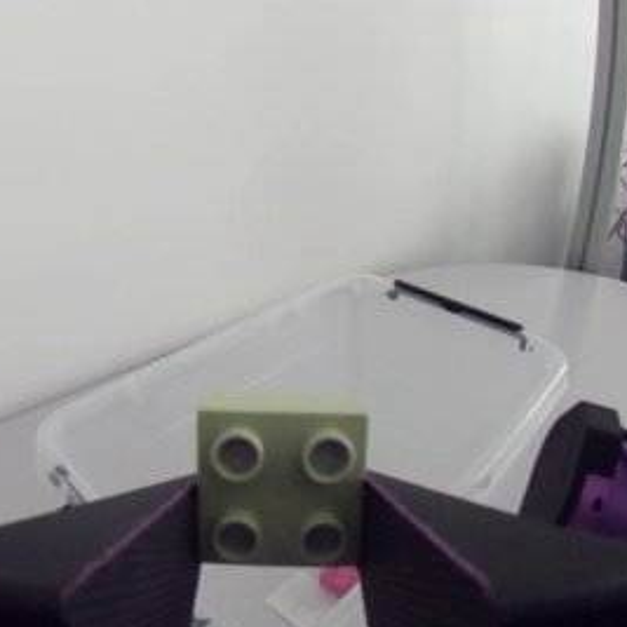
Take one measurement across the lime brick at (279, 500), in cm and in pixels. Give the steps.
Physical span ≈ 3.3 cm
Edges: (277, 564), (284, 397)
Span in the image = sqrt((284 - 277)^2 + (564 - 397)^2) = 167 px
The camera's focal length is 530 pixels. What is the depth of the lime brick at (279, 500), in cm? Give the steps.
Distance from the camera = focal length * physical span / span in the image = 530 * 3.3 / 167 = 10.5 cm
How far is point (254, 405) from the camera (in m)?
0.10
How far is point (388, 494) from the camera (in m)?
0.08
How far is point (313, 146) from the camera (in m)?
0.68
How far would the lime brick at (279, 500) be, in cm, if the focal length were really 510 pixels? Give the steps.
Distance from the camera = focal length * physical span / span in the image = 510 * 3.3 / 167 = 10.1 cm
